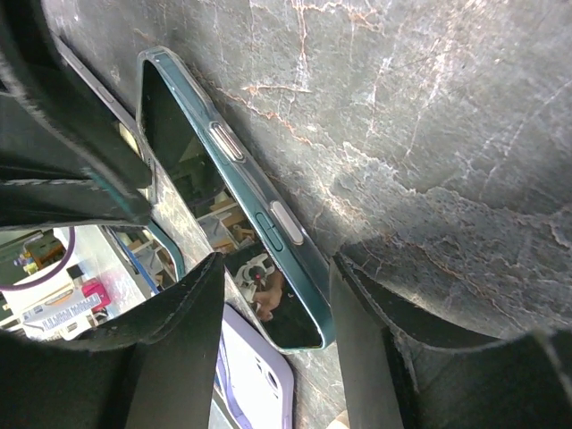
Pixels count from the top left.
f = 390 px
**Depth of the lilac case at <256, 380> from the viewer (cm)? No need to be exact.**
28 cm

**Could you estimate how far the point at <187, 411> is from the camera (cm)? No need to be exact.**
9 cm

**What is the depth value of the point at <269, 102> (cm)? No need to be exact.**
14 cm

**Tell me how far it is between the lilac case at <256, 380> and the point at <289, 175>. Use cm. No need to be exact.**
19 cm

